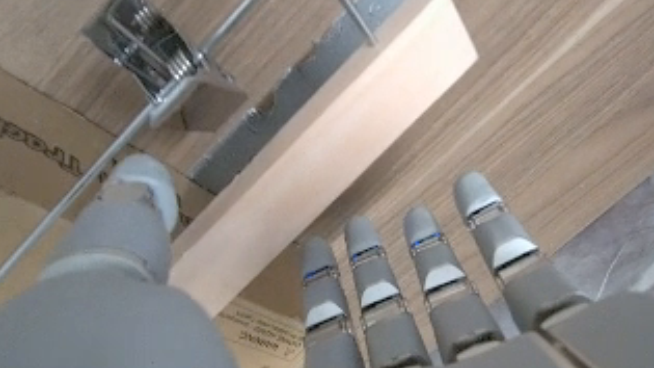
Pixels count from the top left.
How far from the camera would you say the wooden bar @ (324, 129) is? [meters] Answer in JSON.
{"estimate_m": 0.150}

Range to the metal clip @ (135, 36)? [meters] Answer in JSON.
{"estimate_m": 0.125}

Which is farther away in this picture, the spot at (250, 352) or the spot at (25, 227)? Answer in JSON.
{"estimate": "spot at (250, 352)"}

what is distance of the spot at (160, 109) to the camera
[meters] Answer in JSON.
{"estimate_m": 0.125}

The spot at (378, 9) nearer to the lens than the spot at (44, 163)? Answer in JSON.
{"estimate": false}

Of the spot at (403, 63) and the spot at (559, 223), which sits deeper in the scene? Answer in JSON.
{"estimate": "spot at (559, 223)"}

